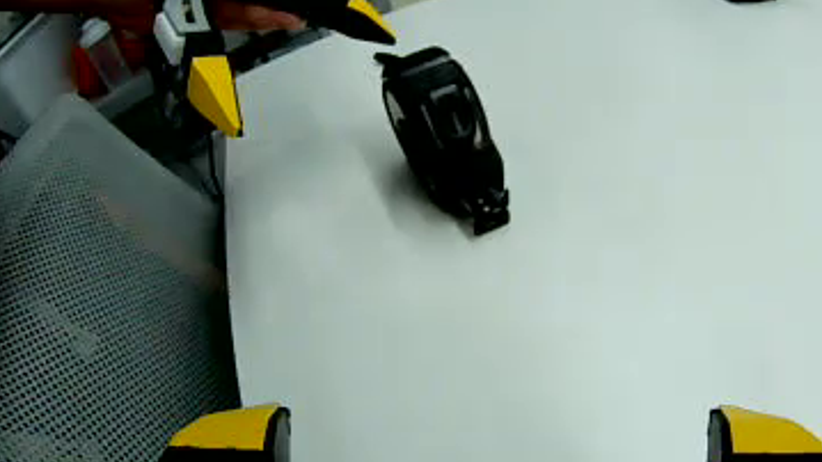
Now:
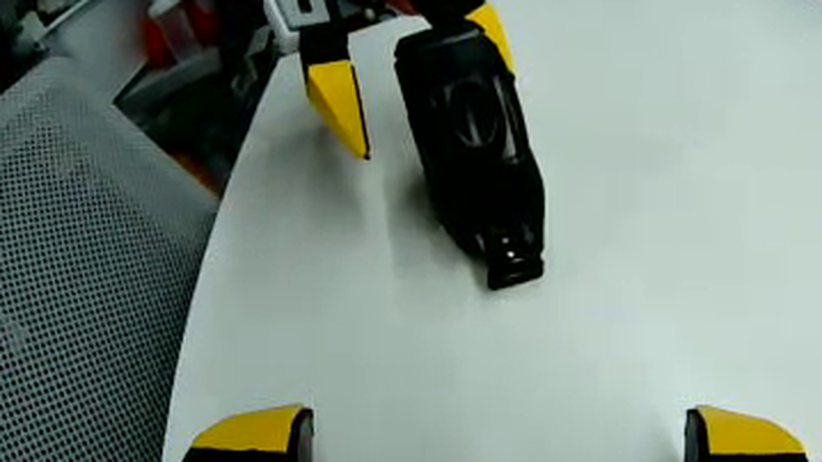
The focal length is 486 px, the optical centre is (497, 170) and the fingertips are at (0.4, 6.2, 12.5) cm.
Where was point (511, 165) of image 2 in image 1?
[479, 149]
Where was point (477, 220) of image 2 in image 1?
[462, 186]
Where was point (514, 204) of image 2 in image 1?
[487, 172]
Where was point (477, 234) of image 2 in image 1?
[462, 199]
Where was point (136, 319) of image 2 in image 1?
[186, 316]
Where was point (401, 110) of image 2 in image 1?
[381, 116]
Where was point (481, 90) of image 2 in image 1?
[458, 97]
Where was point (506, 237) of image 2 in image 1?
[481, 198]
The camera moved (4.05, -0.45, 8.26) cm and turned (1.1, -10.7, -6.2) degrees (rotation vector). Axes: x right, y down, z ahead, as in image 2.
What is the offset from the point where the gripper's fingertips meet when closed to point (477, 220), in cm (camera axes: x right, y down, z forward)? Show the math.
In image 1: (462, 186)
Lens distortion: small
Without the rotation = (462, 186) rotated by (-1.1, 10.7, 6.2) degrees = (551, 196)
Disparity in x = 551 - 477 = 74 px
Pixels from centre = 551 - 497 = 54 px
Depth = (focal length × move right - pixels from centre × move ahead) / disparity = (486 × 4.05 - 54 × 8.26) / 74 = (1968.3 - 446.04) / 74 = 1522.26 / 74 = 20.6 cm
Right of the camera = (x - centre x) × depth / focal length = (477 - 497) × 20.6 / 486 = -0.8 cm
Down from the camera = (y - centre y) × depth / focal length = (220 - 170) × 20.6 / 486 = 2.1 cm
Offset = (right, down, depth) - fingertips = (-0.8, 2.1, 20.6) - (0.4, 6.2, 12.5) = (-1.2, -4.1, 8.1) cm
If I closed now, would that point be between the fingertips? no
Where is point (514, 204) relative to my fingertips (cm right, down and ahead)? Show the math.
In image 1: (487, 172)
Lens distortion: small
Without the rotation = (487, 172) rotated by (-1.1, 10.7, 6.2) degrees = (578, 185)
Disparity in x = 578 - 514 = 64 px
Pixels from centre = 578 - 497 = 81 px
Depth = (focal length × move right - pixels from centre × move ahead) / disparity = (486 × 4.05 - 81 × 8.26) / 64 = (1968.3 - 669.06) / 64 = 1299.24 / 64 = 20.3 cm
Right of the camera = (x - centre x) × depth / focal length = (514 - 497) × 20.3 / 486 = 0.7 cm
Down from the camera = (y - centre y) × depth / focal length = (204 - 170) × 20.3 / 486 = 1.4 cm
Offset = (right, down, depth) - fingertips = (0.7, 1.4, 20.3) - (0.4, 6.2, 12.5) = (0.3, -4.8, 7.8) cm
If I closed now, would that point be between the fingertips? no
